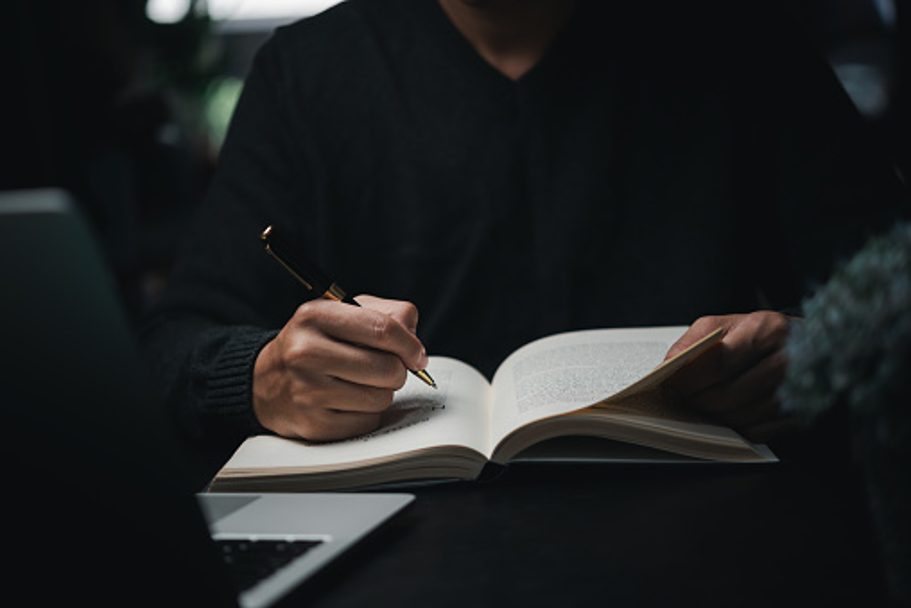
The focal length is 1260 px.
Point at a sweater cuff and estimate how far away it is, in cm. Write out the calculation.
Pixel: (235, 384)
Endpoints: (225, 429), (246, 330)
Apparent span = sqrt((246 - 225)**2 + (429 - 330)**2) = 101 px
Real span ~ 6.0 cm
Depth = focal length * real span / apparent span = 1260 * 6.0 / 101 = 74.9 cm
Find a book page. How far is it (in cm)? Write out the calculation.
Pixel: (397, 425)
Endpoints: (225, 469), (488, 397)
Apparent span = sqrt((488 - 225)**2 + (469 - 397)**2) = 273 px
Real span ~ 14.9 cm
Depth = focal length * real span / apparent span = 1260 * 14.9 / 273 = 68.8 cm
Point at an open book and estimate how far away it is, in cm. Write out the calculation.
Pixel: (506, 418)
Endpoints: (216, 477), (759, 445)
Apparent span = sqrt((759 - 216)**2 + (477 - 445)**2) = 544 px
Real span ~ 28.7 cm
Depth = focal length * real span / apparent span = 1260 * 28.7 / 544 = 66.5 cm
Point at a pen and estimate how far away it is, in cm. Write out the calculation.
Pixel: (314, 278)
Endpoints: (262, 232), (434, 386)
Apparent span = sqrt((434 - 262)**2 + (386 - 232)**2) = 231 px
Real span ~ 13.2 cm
Depth = focal length * real span / apparent span = 1260 * 13.2 / 231 = 72.0 cm
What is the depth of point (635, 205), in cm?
96.4
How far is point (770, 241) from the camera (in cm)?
99.7
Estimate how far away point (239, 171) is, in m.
0.953
